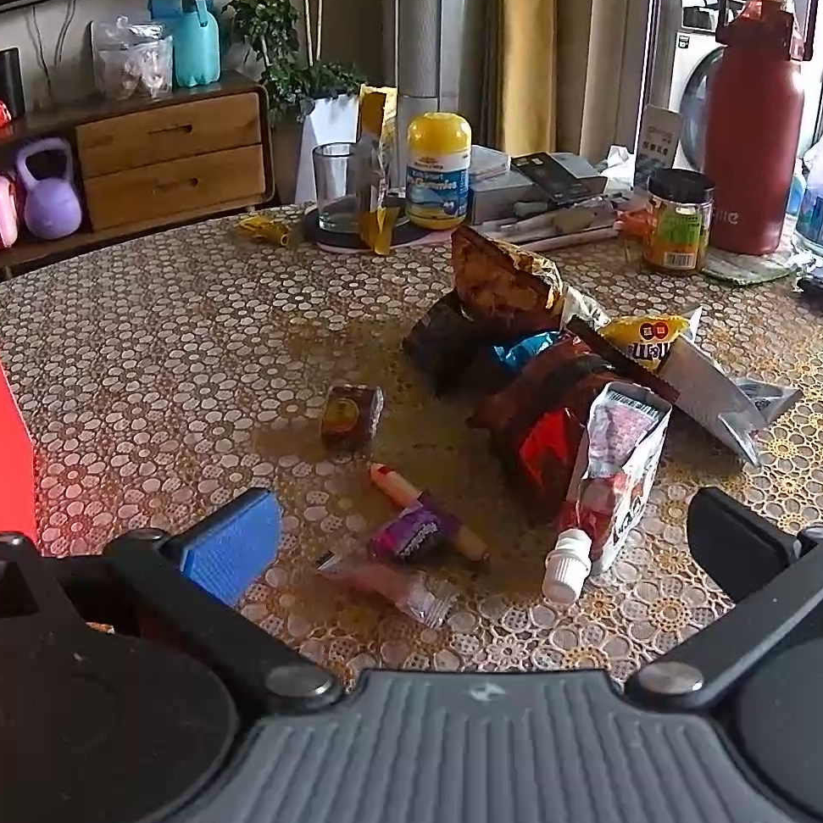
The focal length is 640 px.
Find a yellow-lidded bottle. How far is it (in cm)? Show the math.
Pixel: (438, 171)
Opposite edges: (438, 112), (438, 230)
Span in pixels = 230 − 112 = 118 px
Physical span ≈ 11.4 cm
Distance = focal length × physical span ÷ span in pixels = 640 × 11.4 ÷ 118 = 61.8 cm
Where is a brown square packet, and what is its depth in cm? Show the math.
Pixel: (351, 415)
Opposite edges: (321, 414), (378, 422)
Span in pixels = √((378 − 321)² + (422 − 414)²) = 58 px
Physical span ≈ 3.2 cm
Distance = focal length × physical span ÷ span in pixels = 640 × 3.2 ÷ 58 = 35.3 cm
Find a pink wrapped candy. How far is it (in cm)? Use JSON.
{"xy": [391, 581], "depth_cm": 26.3}
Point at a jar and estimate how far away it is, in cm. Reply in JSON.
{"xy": [675, 218], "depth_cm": 52.9}
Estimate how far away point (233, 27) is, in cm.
150.3
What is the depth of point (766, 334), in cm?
47.4
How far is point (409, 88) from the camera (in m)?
1.67
